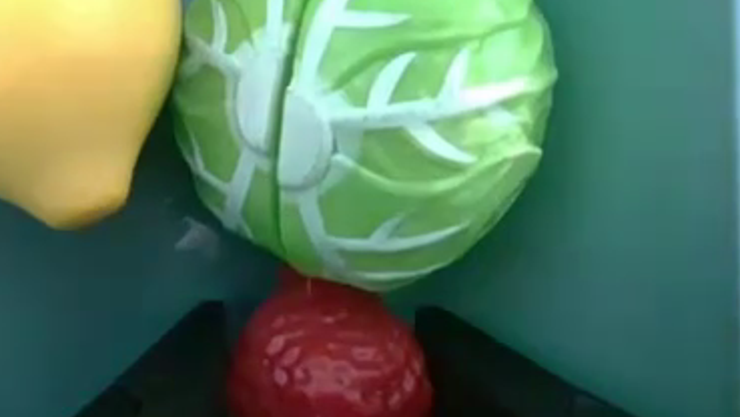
the point at <23, 317> depth estimate: 9.3 cm
lens-to-point at <151, 245> distance: 10.0 cm
the point at <239, 281> vs the point at <71, 79> farther: the point at <239, 281>
